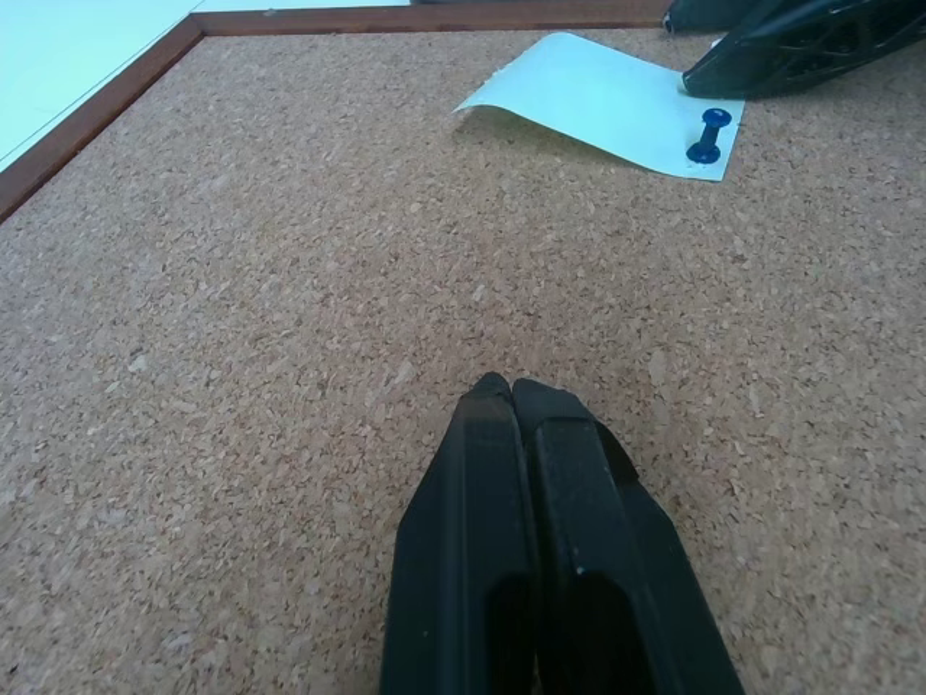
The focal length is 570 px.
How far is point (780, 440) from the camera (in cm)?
9.7
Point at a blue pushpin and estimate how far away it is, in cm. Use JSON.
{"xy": [705, 152], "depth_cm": 14.4}
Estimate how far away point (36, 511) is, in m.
0.106
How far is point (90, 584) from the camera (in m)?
0.096
